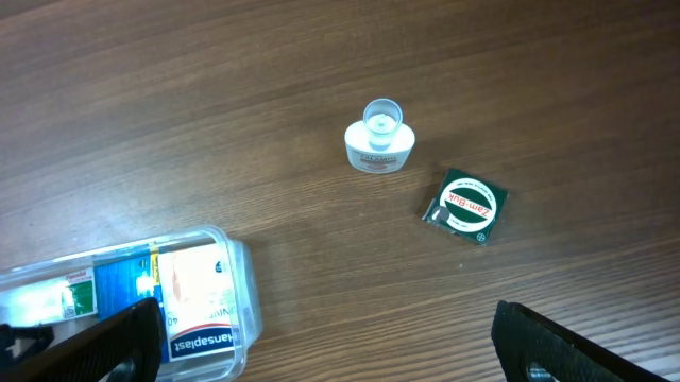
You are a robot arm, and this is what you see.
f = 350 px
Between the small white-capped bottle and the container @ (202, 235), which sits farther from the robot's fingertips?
container
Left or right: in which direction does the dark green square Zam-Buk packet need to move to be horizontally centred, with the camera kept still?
left
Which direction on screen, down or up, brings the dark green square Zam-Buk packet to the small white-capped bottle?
up
